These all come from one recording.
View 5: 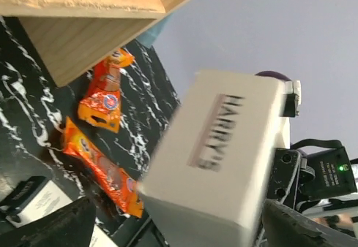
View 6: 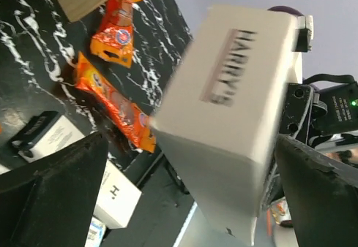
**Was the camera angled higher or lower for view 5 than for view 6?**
Higher.

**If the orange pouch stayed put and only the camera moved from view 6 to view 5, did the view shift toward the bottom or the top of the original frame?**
The top.

